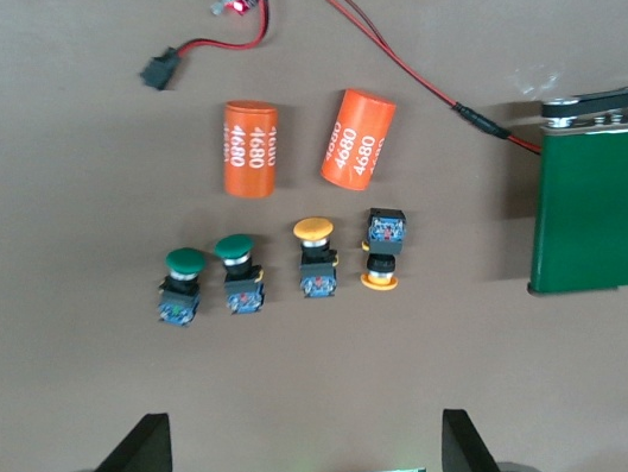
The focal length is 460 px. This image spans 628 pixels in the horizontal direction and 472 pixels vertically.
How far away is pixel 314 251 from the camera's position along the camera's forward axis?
456mm

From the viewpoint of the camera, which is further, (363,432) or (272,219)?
(363,432)

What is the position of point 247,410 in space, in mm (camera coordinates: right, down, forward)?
(-83, 219, 575)

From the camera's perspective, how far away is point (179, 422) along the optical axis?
0.585m

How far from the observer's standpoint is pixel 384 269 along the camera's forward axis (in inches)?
18.11

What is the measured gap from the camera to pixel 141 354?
54.3 cm

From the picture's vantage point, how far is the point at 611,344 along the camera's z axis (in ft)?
1.722

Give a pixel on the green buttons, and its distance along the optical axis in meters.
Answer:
(243,276), 0.471 meters

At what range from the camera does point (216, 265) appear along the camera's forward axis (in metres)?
0.497

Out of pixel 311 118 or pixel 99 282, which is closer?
pixel 311 118

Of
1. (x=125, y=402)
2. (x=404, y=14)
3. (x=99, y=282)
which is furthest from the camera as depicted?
(x=125, y=402)

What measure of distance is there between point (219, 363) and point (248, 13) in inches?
14.77

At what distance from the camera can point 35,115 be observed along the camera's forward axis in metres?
0.436

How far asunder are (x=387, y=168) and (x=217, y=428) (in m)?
0.393

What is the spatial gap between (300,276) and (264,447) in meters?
0.260

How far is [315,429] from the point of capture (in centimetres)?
58.7

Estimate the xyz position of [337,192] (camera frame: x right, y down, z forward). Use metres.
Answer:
(0.024, -0.044, 0.462)

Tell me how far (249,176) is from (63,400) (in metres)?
0.390
